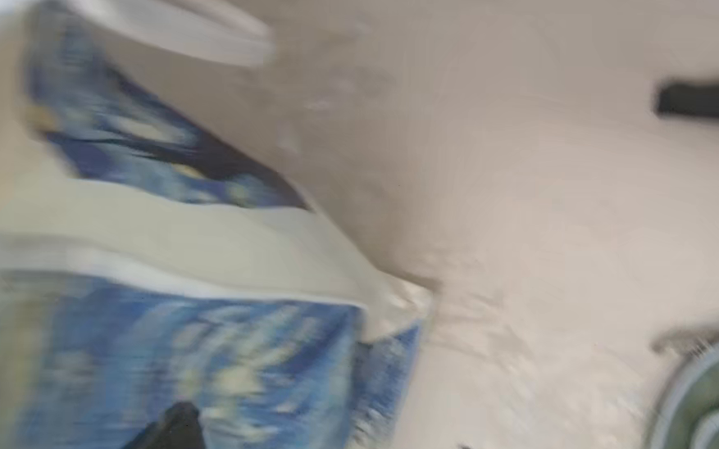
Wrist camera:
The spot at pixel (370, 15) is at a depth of 0.44 meters.
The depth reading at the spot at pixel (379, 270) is 0.37 meters.
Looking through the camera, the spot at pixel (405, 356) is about 0.35 meters away.
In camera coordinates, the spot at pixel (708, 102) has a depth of 0.32 meters.
